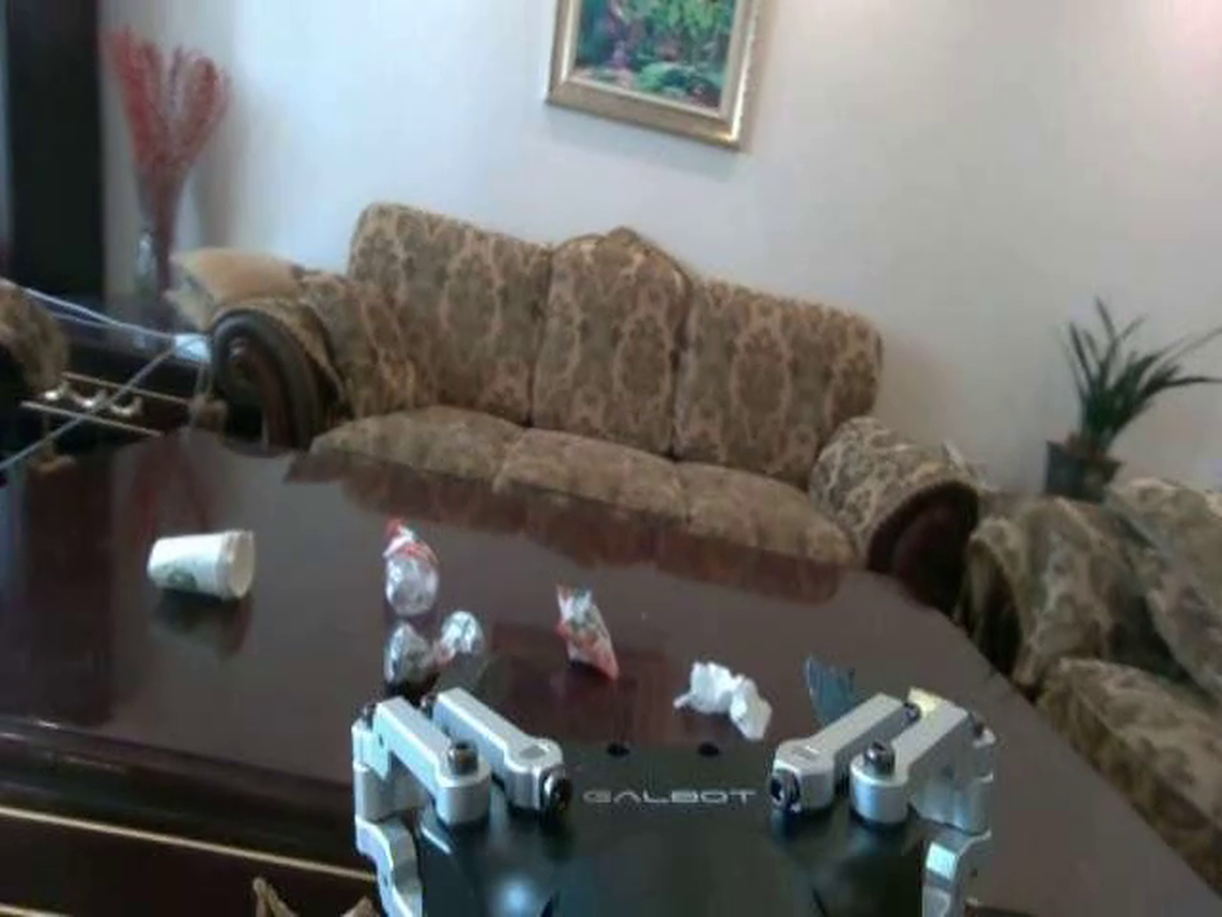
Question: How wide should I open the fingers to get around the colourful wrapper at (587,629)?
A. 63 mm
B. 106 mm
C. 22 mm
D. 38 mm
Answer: A.

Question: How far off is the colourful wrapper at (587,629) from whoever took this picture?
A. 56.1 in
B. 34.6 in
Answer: B.

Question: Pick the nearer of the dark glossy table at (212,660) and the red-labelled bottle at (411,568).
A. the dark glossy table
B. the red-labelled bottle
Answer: A.

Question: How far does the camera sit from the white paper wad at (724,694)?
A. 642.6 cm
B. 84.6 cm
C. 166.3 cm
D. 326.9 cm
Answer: B.

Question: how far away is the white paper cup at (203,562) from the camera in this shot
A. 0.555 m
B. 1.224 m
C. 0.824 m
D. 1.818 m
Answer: C.

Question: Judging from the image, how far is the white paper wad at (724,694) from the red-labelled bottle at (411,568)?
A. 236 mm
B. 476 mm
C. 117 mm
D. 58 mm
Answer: B.

